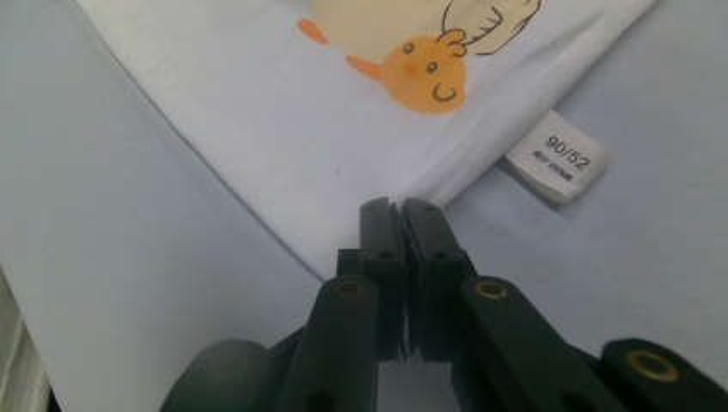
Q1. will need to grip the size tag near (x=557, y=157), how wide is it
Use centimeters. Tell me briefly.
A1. The estimated width of the size tag near (x=557, y=157) is 2.3 cm.

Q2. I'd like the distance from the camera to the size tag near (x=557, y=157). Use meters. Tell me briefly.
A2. Measured from the camera, the size tag near (x=557, y=157) is 0.113 m away.

